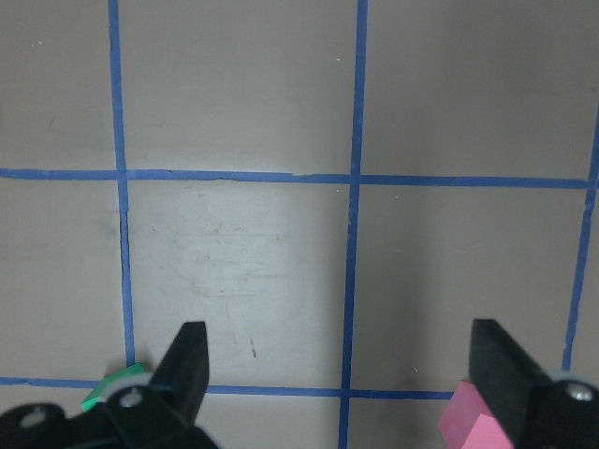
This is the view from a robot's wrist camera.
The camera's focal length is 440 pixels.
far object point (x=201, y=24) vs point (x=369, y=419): point (x=369, y=419)
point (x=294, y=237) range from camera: 46 centimeters
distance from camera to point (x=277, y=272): 47 centimeters
